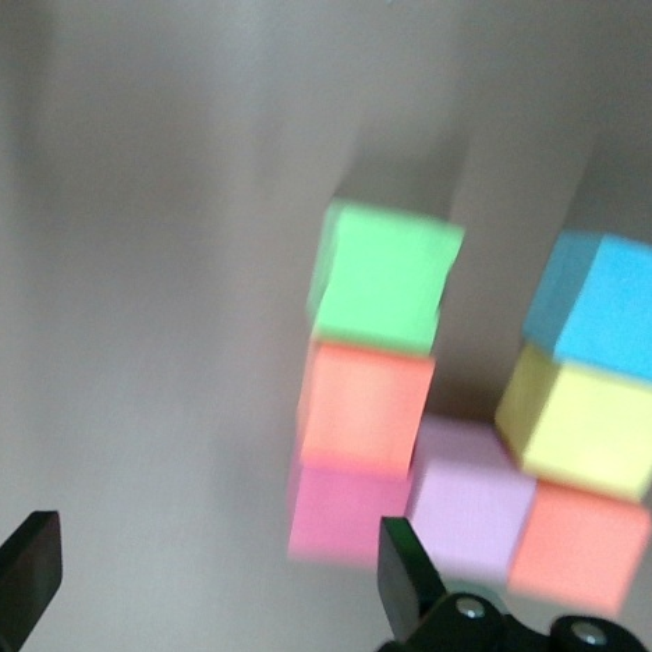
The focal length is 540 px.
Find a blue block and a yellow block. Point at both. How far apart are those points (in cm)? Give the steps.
Blue block: pixel (615, 303), depth ≈ 25.6 cm
Yellow block: pixel (580, 425), depth ≈ 27.3 cm
Difference in the image plane ≈ 6.2 cm
Depth difference = 27.3 − 25.6 = 1.7 cm
Total distance = √(difference in the image plane² + depth difference²) = √(6.2² + 1.7²) = 6.4 cm
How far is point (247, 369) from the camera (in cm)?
33.6
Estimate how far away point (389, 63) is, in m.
0.28
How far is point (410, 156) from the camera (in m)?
0.30
